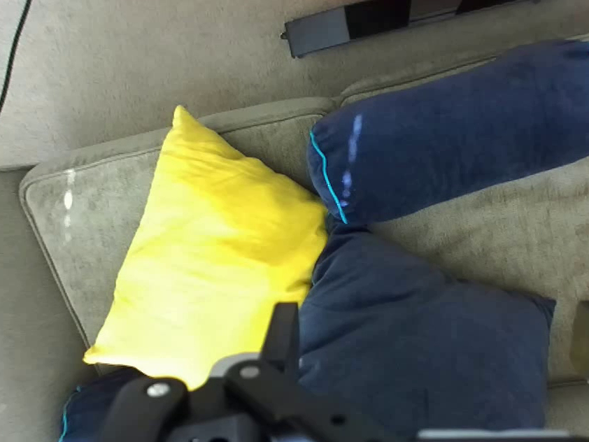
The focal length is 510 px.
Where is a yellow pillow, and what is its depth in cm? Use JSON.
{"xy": [229, 242], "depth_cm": 73.6}
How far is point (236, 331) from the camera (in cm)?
74.7
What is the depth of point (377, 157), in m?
0.687
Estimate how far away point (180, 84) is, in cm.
127.0
